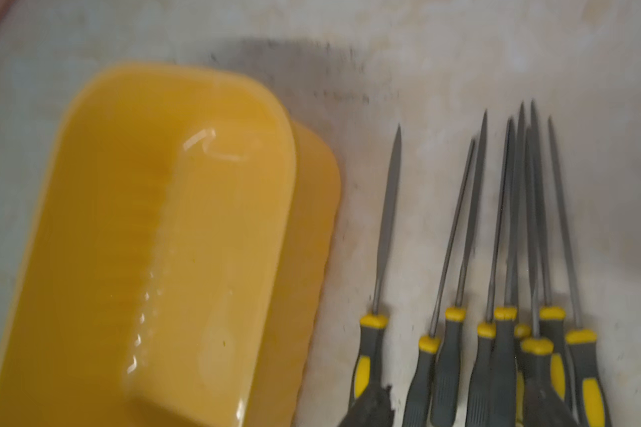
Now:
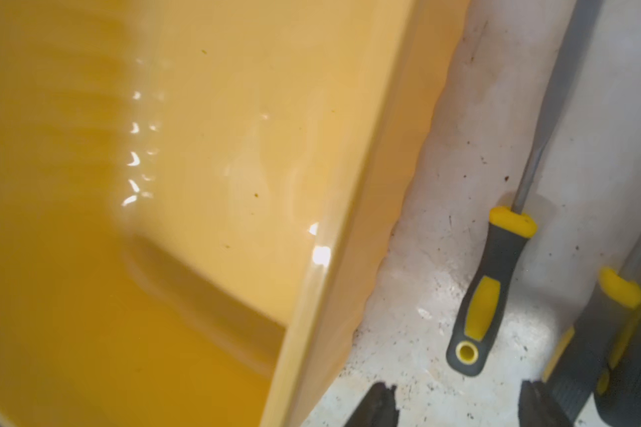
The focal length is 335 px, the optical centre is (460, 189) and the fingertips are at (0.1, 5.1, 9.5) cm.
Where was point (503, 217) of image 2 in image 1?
[366, 320]
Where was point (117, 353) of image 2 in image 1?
out of view
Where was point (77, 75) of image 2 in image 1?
[113, 291]
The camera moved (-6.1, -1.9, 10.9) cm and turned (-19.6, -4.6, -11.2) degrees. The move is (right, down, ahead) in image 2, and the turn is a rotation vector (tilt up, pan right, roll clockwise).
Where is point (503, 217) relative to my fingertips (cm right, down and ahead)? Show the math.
In image 1: (366, 320)
Lens distortion: small
Without the rotation = (366, 320) rotated by (19.6, 4.6, 11.2) degrees = (388, 182)
Parallax in x = 388 - 503 = -115 px
Pixels from centre = 388 - 460 = -72 px
Depth = (focal length * move right - pixels from centre * move ahead) / parallax = (335 * (-6.1) - (-72) * 10.9) / (-115) = (-2043.5 - (-784.8)) / (-115) = -1258.7 / (-115) = 10.9 cm
Right of the camera = (x - centre x) * depth / focal length = (503 - 460) * 10.9 / 335 = 1.4 cm
Down from the camera = (y - centre y) * depth / focal length = (217 - 189) * 10.9 / 335 = 0.9 cm
From the fingertips = (right, down, depth) - fingertips = (1.4, 0.9, 10.9) - (0.1, 5.1, 9.5) = (1.3, -4.2, 1.4) cm
Is that point where the fingertips would close? no
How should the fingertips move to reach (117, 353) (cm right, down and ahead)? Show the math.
In image 1: out of view, so can't triangulate
Depth by eye ~ 14.9 cm
Right of the camera ~ -15.4 cm
Down from the camera ~ 6.8 cm
From the fingertips = (right, down, depth) - fingertips = (-15.4, 6.8, 14.9) - (0.1, 5.1, 9.5) = (-15.5, 1.7, 5.4) cm
Is that point where the fingertips would close? no
